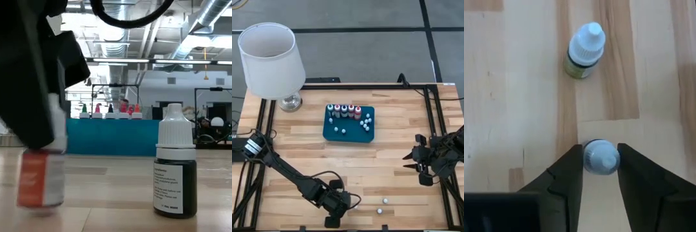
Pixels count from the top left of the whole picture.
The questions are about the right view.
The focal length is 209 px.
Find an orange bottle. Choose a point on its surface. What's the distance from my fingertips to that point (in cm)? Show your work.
Where the fingertips would meet: at (602, 154), depth ~ 11.0 cm
Orange bottle: at (600, 156), depth ~ 9.3 cm
Ahead = object depth - fingertip depth = 9.3 - 11.0 = -1.7 cm
Right of the fingertips ~ -0.2 cm
Down from the fingertips ~ -0.2 cm
Distance = sqrt(ahead**2 + right**2 + down**2) = sqrt((-1.7)**2 + (-0.2)**2 + (-0.2)**2) = 1.7 cm
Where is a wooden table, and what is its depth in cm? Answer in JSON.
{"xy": [478, 84], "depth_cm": 12.9}
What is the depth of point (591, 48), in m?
0.10
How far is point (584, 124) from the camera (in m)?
0.14
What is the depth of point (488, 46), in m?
0.13
